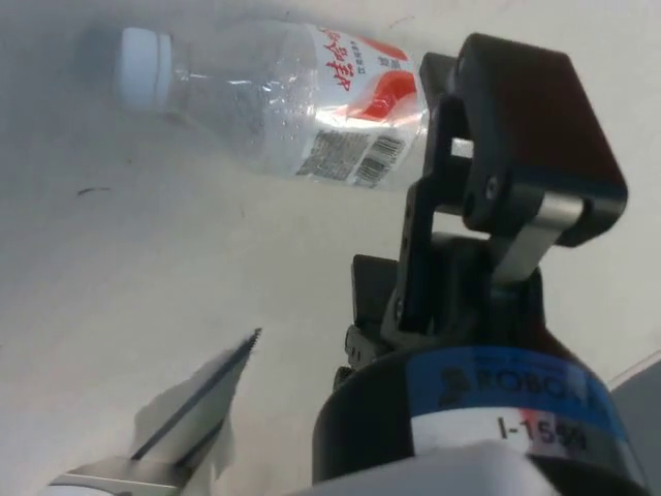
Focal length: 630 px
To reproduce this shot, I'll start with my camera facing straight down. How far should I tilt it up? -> 46 degrees
